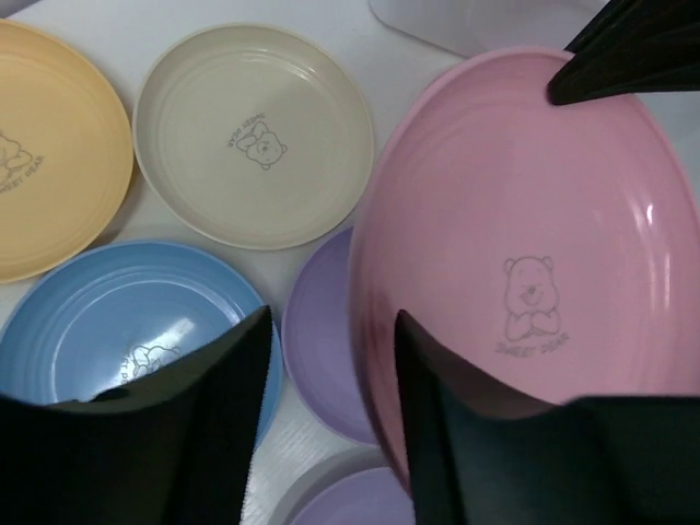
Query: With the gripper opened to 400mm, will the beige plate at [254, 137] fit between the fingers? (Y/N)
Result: Y
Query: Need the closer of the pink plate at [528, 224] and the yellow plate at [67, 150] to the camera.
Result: pink plate
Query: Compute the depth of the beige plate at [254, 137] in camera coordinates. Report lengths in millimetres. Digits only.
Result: 377
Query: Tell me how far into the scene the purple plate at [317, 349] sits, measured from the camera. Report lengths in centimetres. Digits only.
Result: 37.0
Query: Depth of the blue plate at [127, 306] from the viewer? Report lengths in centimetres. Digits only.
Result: 33.1
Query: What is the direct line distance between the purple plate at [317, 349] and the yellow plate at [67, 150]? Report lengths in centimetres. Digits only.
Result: 25.7
